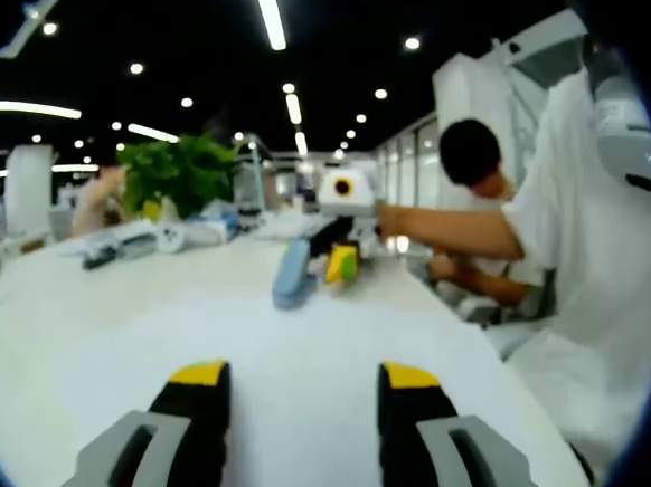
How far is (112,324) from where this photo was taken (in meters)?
0.144

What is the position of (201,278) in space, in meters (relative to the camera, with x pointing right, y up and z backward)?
(-0.160, -0.045, -0.278)

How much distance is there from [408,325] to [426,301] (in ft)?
0.201

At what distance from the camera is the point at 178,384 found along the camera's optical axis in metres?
0.071

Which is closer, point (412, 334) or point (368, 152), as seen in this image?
point (412, 334)

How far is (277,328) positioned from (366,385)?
0.088 m

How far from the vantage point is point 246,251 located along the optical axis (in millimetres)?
428

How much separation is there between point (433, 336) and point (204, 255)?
38.5 cm

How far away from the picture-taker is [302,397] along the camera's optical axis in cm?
11.0

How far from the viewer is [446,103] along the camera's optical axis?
224.4cm

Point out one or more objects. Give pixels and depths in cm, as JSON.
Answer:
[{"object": "seated person", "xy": [475, 168], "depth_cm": 48.1}, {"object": "punch", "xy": [290, 275], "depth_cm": 21.0}, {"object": "paper", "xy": [291, 335], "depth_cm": 17.2}, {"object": "green plant", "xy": [179, 168], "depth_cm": 40.5}]

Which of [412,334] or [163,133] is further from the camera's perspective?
[163,133]

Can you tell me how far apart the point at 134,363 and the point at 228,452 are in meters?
0.098

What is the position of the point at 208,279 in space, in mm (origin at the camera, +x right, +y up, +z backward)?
(-150, -46, -279)

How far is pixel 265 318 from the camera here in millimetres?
194

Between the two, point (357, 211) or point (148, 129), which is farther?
point (148, 129)

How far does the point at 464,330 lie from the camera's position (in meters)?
0.173

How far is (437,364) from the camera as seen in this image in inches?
5.27
